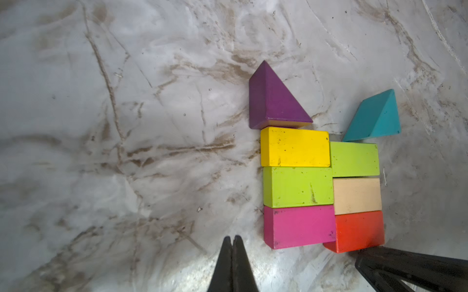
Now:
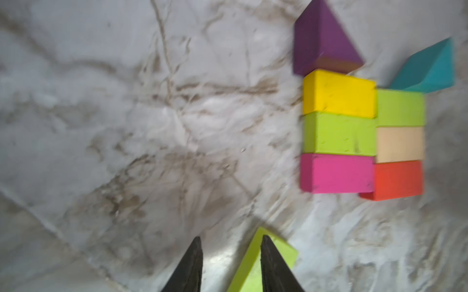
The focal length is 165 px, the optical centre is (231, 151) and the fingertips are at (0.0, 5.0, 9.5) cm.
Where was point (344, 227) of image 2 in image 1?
[309, 275]
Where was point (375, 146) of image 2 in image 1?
[333, 196]
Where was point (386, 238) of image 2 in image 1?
[353, 280]
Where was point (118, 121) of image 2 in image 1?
[62, 195]
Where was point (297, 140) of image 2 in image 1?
[256, 192]
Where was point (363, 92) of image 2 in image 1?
[317, 142]
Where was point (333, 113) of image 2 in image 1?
[288, 166]
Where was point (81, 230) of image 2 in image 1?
out of view
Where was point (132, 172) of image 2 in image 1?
[77, 247]
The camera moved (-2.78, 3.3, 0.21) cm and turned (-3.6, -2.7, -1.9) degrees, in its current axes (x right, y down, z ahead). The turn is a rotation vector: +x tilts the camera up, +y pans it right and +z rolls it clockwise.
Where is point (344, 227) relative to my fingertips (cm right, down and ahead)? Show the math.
Match in image 1: (309, 275)
Lens distortion: small
Without the rotation = (309, 275) rotated by (3.6, 2.7, 1.9) degrees = (311, 265)
Shift in y = 265 - 227 = 38 px
Pixels from centre = 265 - 151 = 114 px
Depth = (focal length × move down - pixels from centre × move ahead) / shift = (165 × 3.3 - 114 × 0.21) / 38 = (544.5 - 23.94) / 38 = 520.56 / 38 = 13.7 cm
Right of the camera ≈ 9.4 cm
Down from the camera ≈ 5.9 cm
From the fingertips = (right, down, depth) - fingertips = (9.4, 5.9, 13.7) - (0.0, 5.0, 9.5) = (9.4, 0.9, 4.2) cm
Between the fingers? no
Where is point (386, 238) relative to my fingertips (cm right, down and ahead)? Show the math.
Match in image 1: (353, 280)
Lens distortion: small
Without the rotation = (353, 280) rotated by (3.6, 2.7, 1.9) degrees = (355, 272)
Shift in y = 272 - 238 = 34 px
Pixels from centre = 272 - 151 = 121 px
Depth = (focal length × move down - pixels from centre × move ahead) / shift = (165 × 3.3 - 121 × 0.21) / 34 = (544.5 - 25.41) / 34 = 519.09 / 34 = 15.3 cm
Right of the camera ≈ 14.5 cm
Down from the camera ≈ 7.6 cm
From the fingertips = (right, down, depth) - fingertips = (14.5, 7.6, 15.3) - (0.0, 5.0, 9.5) = (14.5, 2.6, 5.8) cm
Between the fingers? no
